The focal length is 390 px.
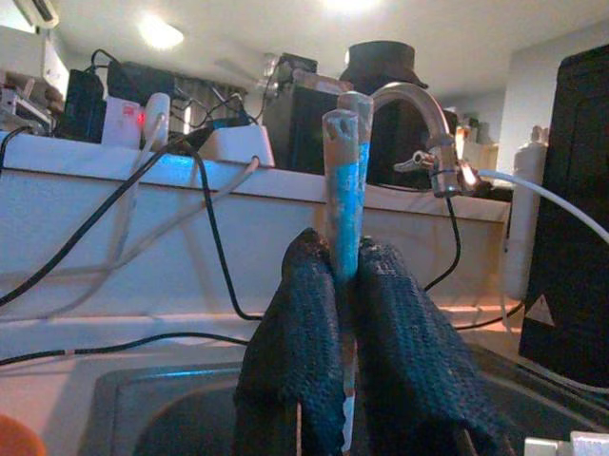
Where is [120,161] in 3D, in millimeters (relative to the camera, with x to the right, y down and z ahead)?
(-200, -73, 414)

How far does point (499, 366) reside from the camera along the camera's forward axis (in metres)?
0.544

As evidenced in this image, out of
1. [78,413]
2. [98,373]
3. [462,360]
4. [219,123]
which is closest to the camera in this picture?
[462,360]

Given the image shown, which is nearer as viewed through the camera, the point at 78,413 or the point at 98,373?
the point at 78,413

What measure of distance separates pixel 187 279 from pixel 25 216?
183mm

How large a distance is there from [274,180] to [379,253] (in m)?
0.410

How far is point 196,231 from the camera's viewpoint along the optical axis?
1.549 feet

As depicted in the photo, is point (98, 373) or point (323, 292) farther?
point (98, 373)

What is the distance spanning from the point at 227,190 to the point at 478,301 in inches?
20.02

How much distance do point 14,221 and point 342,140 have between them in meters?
0.427

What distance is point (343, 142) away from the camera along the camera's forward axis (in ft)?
0.266

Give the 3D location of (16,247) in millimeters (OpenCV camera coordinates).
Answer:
(-293, 19, 388)

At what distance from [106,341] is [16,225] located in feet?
0.518

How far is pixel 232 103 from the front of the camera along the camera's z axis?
489 mm

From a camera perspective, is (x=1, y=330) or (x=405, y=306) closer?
(x=405, y=306)

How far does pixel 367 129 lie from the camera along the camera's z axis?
0.280 feet

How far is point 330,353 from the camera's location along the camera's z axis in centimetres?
6.0

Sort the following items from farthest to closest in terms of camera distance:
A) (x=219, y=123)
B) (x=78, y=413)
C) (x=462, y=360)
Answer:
(x=219, y=123) > (x=78, y=413) > (x=462, y=360)

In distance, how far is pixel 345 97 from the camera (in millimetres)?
85

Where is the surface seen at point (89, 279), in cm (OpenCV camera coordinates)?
(-24.4, 5.8, 43.3)

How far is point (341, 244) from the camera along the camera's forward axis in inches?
3.29

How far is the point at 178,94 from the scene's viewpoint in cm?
51.1

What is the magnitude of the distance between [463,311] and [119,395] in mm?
554
